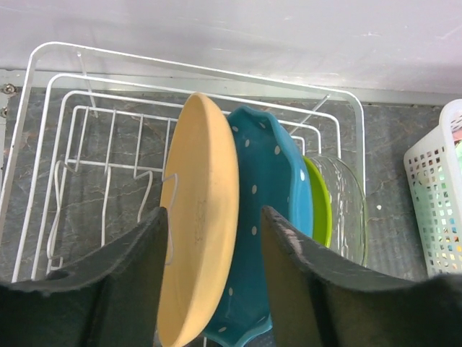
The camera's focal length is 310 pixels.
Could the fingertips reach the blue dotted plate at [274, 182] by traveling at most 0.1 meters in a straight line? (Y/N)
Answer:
Y.
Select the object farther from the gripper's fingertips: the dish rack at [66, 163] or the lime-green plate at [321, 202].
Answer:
The dish rack.
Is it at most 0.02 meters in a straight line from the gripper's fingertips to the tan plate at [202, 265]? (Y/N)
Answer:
N.
